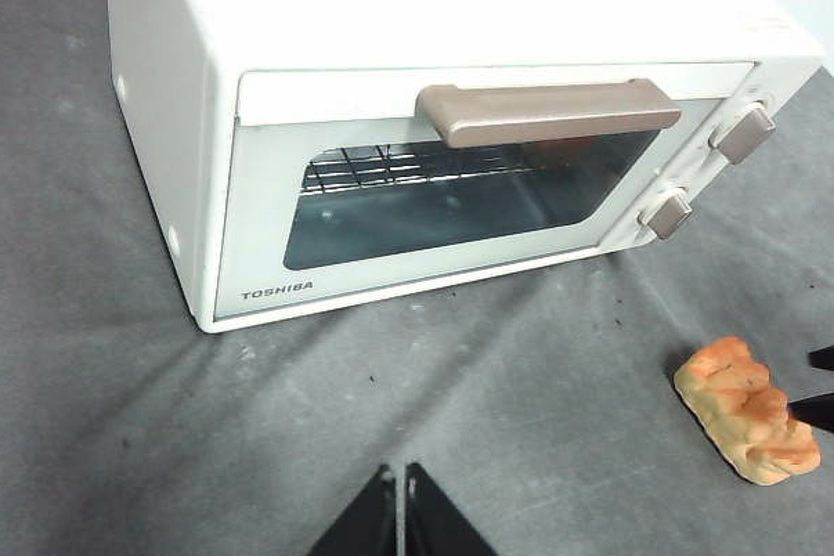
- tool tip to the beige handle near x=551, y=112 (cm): 19.3
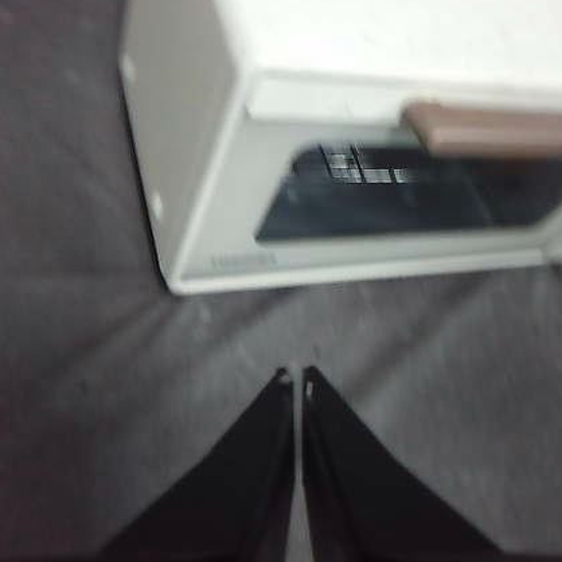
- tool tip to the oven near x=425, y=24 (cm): 21.0
